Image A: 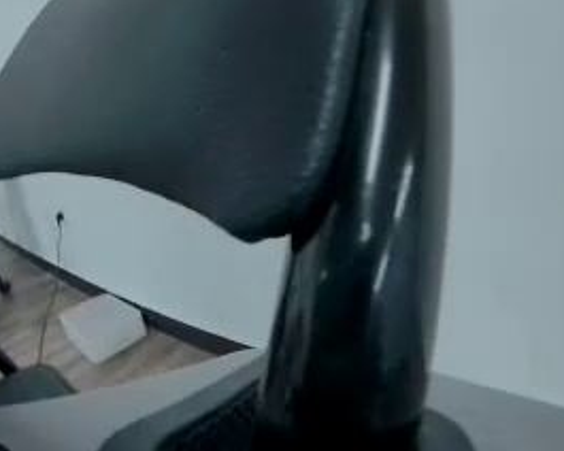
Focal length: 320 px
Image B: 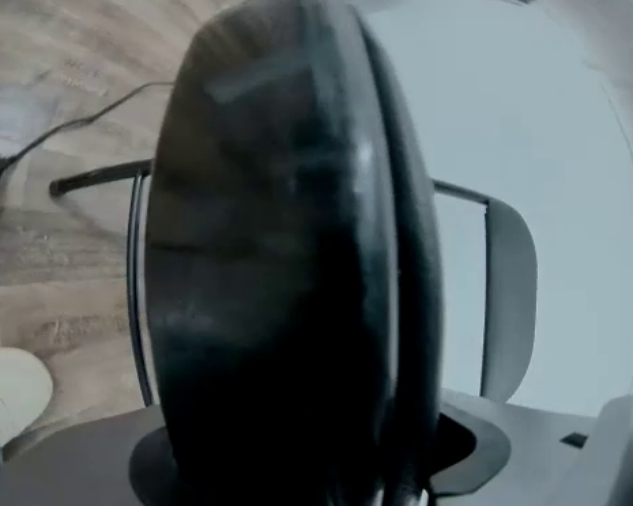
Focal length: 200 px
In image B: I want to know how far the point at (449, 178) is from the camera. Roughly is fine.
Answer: 760 millimetres
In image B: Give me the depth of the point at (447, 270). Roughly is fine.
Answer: 744 millimetres
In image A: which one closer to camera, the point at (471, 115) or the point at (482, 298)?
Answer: the point at (471, 115)
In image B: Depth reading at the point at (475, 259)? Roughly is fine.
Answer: 710 millimetres
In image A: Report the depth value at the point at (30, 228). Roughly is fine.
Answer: 1520 millimetres
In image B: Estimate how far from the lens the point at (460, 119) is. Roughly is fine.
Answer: 750 millimetres
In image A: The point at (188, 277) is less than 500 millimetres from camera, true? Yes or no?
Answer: no
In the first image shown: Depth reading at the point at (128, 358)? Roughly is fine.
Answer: 918 millimetres
